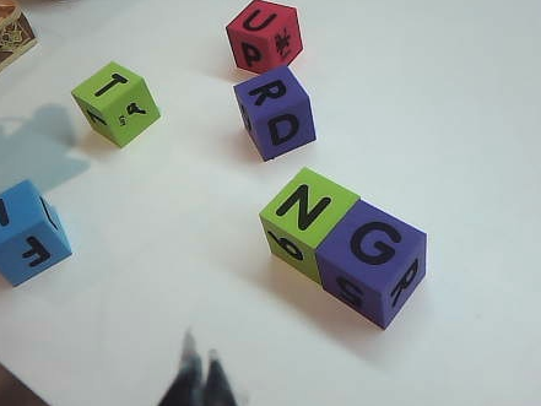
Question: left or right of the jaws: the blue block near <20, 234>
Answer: Left

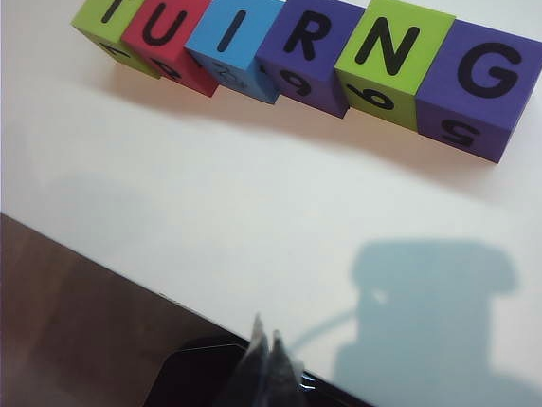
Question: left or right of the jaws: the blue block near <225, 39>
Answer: Left

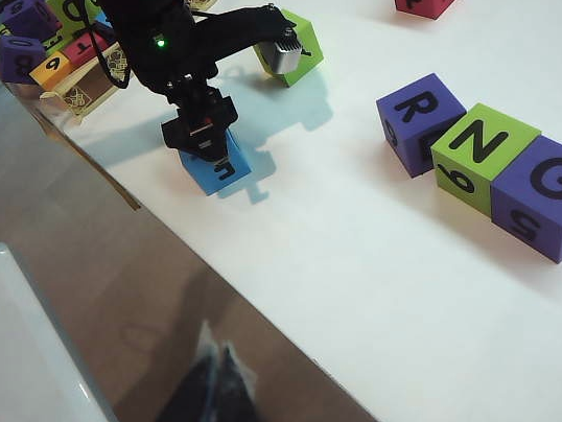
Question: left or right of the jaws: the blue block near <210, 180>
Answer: Left

